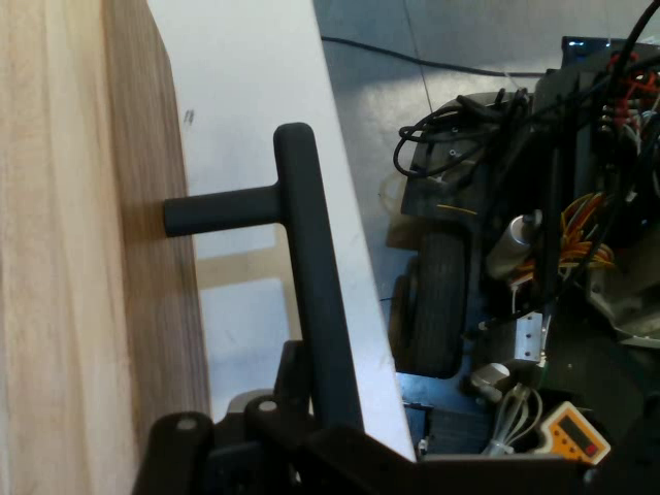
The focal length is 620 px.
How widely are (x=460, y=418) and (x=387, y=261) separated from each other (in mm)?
279

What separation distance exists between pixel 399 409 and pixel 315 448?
0.156 m

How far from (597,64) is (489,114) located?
0.519 ft

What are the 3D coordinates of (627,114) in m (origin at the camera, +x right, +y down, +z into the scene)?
(0.246, -0.109, 0.522)

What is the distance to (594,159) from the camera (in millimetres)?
543

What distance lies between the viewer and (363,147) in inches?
36.18

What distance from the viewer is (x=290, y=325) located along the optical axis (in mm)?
268

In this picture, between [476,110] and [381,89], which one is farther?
[381,89]

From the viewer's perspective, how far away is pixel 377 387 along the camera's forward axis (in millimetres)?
259

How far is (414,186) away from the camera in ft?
2.461

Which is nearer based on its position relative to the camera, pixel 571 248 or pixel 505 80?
pixel 571 248

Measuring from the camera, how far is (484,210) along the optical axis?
70.0cm

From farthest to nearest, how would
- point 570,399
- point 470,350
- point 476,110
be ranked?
point 476,110, point 470,350, point 570,399

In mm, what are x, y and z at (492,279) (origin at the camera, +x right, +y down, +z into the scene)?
(173, 36, 668)

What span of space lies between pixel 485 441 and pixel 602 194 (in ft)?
0.891

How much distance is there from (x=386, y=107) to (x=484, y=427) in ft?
1.643

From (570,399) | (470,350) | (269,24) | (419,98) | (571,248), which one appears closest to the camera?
(269,24)

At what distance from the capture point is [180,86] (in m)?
0.301

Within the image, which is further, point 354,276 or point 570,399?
point 570,399

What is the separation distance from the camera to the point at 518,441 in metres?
0.589

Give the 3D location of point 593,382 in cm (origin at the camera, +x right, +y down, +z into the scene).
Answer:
(23.8, 12.3, 57.1)

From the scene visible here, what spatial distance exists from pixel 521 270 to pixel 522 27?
1.745ft

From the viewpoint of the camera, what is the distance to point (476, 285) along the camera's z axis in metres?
0.685
